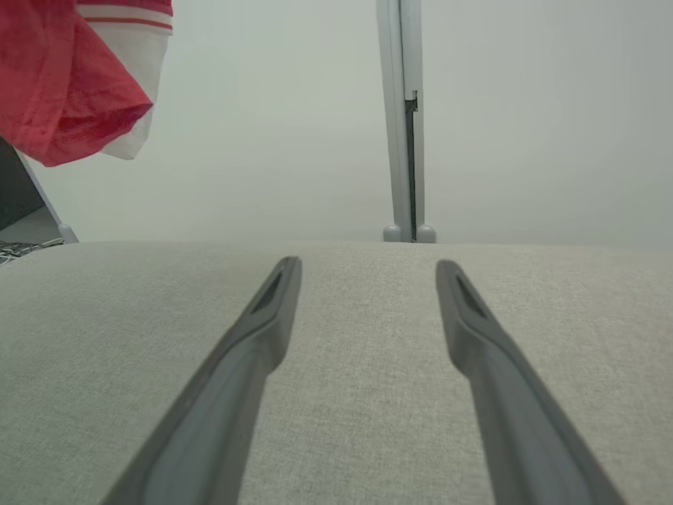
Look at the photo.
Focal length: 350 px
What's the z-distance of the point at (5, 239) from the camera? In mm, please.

1701 mm

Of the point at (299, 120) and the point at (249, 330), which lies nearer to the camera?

the point at (249, 330)

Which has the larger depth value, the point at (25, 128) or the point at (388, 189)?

the point at (388, 189)

